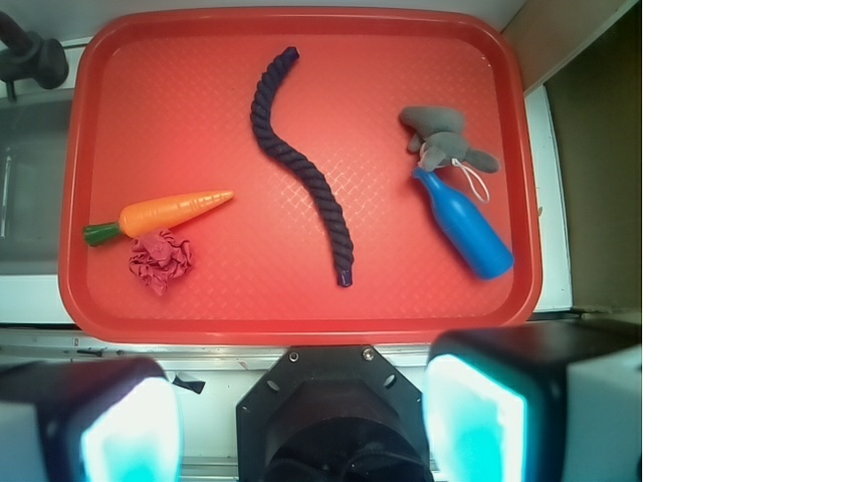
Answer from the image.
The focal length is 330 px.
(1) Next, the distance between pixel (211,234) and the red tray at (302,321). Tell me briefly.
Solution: Roughly 107 mm.
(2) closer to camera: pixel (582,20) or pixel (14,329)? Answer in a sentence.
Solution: Pixel (582,20) is in front.
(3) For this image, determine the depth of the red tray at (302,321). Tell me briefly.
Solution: Somewhere near 275 mm.
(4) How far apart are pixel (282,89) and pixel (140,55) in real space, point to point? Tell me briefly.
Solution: Just about 141 mm.
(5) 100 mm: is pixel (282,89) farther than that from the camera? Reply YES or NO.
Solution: YES
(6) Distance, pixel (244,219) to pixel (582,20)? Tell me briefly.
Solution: Somewhere around 304 mm.
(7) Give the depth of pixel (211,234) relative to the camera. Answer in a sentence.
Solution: Its depth is about 282 mm.
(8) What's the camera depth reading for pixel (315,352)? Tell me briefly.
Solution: Roughly 261 mm from the viewpoint.
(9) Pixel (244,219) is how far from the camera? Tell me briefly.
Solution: Looks like 284 mm.
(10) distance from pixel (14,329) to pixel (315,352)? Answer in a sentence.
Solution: I get 273 mm.
